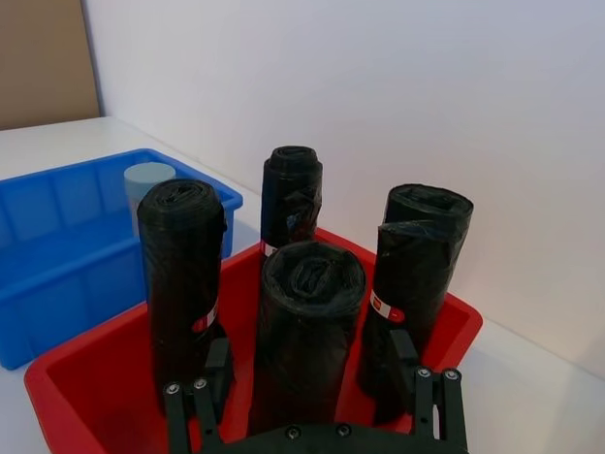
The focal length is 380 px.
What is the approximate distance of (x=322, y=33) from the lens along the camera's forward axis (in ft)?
1.281

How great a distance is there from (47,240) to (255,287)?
0.245 metres

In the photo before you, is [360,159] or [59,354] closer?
[59,354]

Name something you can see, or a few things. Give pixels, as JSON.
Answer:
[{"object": "tub", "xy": [148, 178]}]

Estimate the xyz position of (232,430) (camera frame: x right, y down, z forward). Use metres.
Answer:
(-0.047, 0.137, 0.256)

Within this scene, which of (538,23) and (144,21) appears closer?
(538,23)

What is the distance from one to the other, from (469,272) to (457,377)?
260 mm

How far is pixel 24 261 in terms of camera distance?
37.2 centimetres

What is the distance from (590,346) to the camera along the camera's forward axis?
1.063 ft

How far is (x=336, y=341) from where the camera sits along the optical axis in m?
0.141

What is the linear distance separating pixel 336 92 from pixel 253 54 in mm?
131

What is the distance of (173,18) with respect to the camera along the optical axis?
53.4cm

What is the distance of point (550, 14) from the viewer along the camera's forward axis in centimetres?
26.7

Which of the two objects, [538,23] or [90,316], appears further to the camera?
[90,316]

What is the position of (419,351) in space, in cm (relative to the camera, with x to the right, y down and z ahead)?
(7.8, 8.3, 25.4)

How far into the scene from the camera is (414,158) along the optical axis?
0.371 metres

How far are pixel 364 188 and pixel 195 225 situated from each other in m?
0.276

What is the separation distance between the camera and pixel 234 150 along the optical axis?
55.0cm
